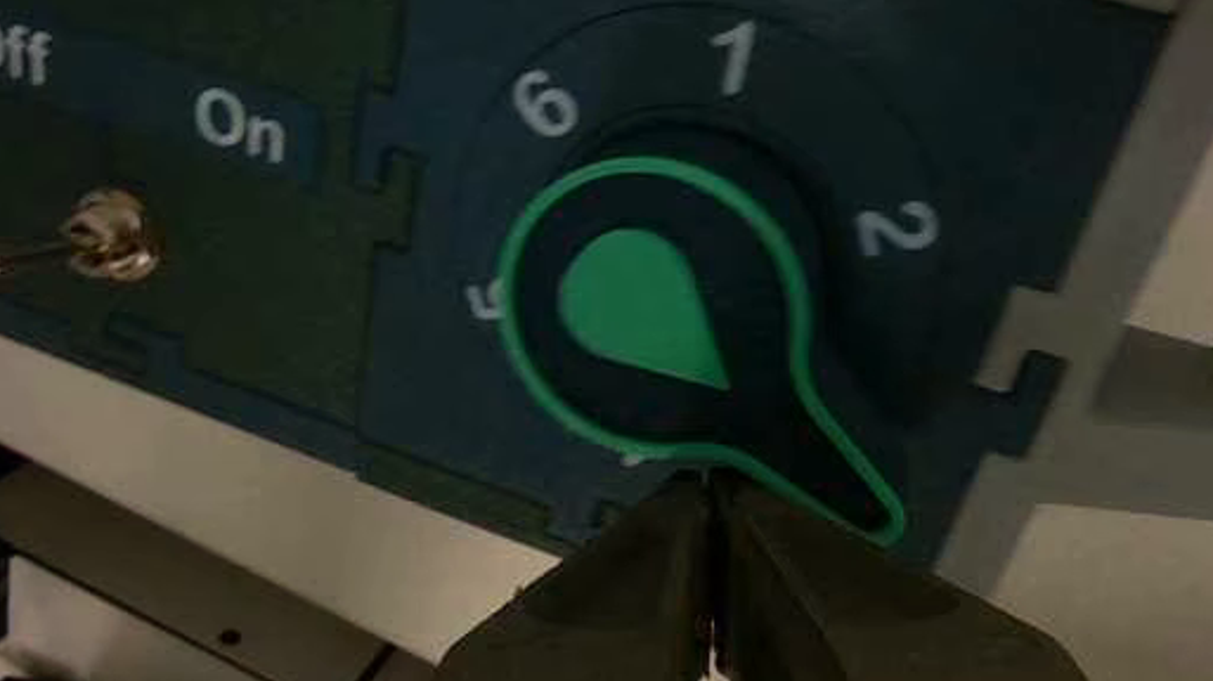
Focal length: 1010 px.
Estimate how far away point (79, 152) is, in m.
0.17
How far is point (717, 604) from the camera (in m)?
0.13
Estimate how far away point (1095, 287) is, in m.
0.13
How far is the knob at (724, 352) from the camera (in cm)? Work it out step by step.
Real size ≈ 3.9 cm
Edge pixels: (555, 420), (819, 315)
Size in the image = √((819 - 555)² + (420 - 315)²) = 284 px
Depth = focal length × real size / size in the image = 1010 × 3.9 / 284 = 13.9 cm
